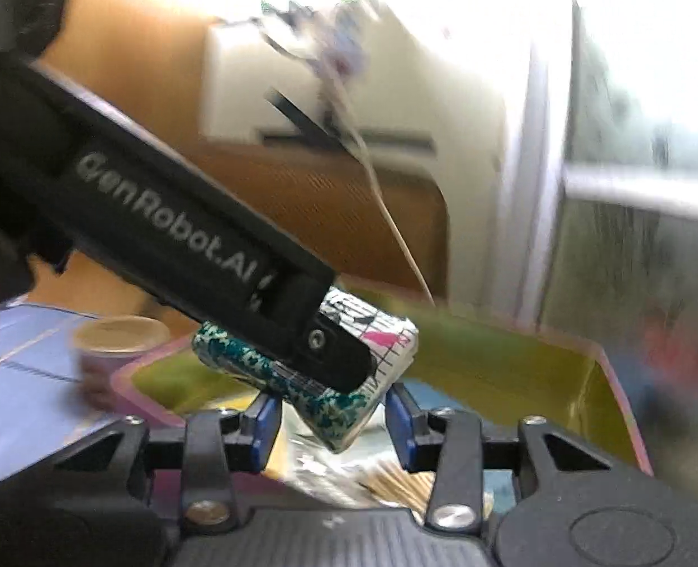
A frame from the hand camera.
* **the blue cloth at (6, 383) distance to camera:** 28.1 cm.
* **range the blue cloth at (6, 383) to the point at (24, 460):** 12.5 cm.
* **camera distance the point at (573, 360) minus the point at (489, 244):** -20.9 cm.
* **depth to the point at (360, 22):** 46.9 cm.
